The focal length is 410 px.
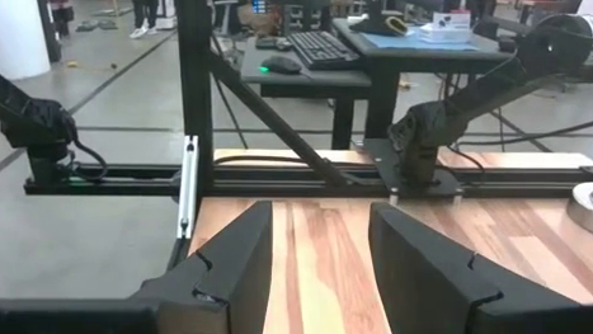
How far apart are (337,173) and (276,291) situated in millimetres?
240

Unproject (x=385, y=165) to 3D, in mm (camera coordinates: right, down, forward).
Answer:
(157, -3, 739)

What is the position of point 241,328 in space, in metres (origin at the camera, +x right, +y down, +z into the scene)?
(-0.009, 0.026, 0.068)

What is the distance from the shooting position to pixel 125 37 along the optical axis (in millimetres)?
5344

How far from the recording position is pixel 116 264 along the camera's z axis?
1727 millimetres

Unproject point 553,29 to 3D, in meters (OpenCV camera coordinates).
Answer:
(0.235, -0.126, 0.377)

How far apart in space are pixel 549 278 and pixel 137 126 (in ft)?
9.339

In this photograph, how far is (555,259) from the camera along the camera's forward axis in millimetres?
570

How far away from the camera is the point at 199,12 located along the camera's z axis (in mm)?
538

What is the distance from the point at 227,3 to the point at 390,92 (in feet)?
8.973

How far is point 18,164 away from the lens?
8.082ft

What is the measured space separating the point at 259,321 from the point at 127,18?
21.574ft

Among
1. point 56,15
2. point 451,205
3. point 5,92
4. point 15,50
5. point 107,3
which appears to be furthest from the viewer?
point 107,3

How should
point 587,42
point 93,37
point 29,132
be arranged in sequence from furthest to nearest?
point 93,37 > point 29,132 > point 587,42

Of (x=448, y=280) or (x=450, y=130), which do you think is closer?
(x=448, y=280)

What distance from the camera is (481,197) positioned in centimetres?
70.3

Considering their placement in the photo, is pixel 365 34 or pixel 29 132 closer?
pixel 29 132

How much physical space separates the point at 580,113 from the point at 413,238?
4099 millimetres

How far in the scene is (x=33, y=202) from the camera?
2110 mm

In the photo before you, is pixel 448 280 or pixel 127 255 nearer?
pixel 448 280

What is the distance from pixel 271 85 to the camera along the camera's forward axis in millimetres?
1079

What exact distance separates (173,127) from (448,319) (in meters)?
3.025

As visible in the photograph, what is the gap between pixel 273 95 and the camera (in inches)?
43.04
